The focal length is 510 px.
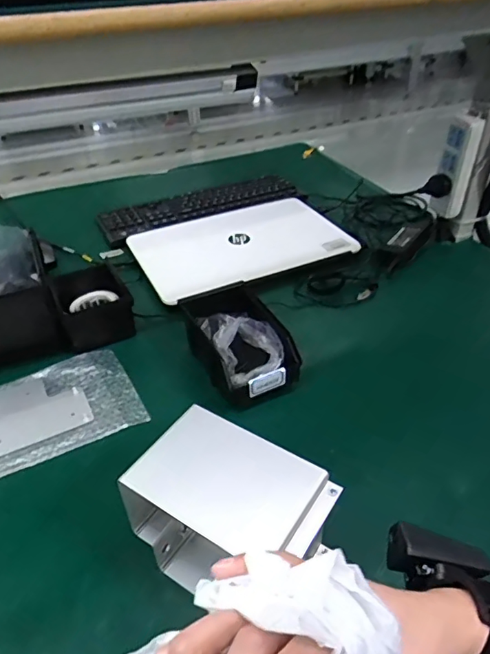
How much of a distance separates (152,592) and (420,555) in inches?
10.13

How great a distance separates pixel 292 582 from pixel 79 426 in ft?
1.46

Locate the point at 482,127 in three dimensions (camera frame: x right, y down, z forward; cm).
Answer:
(43.4, -36.4, 92.5)

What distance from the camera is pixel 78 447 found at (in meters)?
0.61

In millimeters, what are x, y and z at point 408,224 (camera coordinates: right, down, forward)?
(332, -209, 1029)

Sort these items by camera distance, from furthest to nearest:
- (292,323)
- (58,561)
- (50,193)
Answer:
(50,193), (292,323), (58,561)

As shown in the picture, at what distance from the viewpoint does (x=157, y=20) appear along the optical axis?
40.6 cm

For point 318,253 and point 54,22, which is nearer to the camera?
point 54,22

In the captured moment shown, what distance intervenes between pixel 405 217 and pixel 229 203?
37.1 centimetres

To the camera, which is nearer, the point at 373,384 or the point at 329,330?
the point at 373,384

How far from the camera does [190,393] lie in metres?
0.67

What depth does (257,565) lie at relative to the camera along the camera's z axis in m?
0.27

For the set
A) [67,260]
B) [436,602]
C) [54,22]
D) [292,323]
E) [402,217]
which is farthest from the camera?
[402,217]

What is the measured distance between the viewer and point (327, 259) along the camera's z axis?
0.92m

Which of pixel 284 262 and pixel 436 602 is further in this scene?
pixel 284 262

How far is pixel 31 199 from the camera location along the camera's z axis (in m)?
1.19

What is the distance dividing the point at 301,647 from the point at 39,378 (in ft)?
1.87

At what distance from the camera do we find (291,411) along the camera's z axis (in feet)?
2.20

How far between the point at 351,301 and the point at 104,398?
42.8 centimetres

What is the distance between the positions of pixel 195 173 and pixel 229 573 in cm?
111.0

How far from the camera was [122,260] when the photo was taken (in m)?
0.92

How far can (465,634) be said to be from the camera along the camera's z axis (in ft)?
0.99

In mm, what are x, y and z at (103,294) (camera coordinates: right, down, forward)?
(-212, -48, 758)
